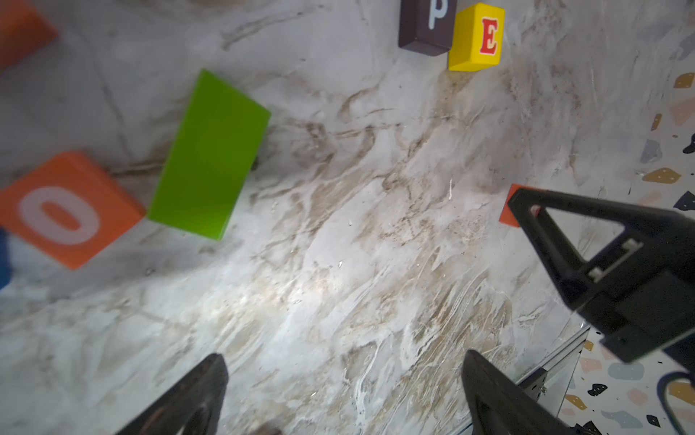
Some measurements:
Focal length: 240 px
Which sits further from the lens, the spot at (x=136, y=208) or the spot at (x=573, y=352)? the spot at (x=573, y=352)
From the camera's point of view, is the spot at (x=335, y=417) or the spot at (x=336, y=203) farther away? the spot at (x=335, y=417)
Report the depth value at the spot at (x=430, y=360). 25.4 centimetres
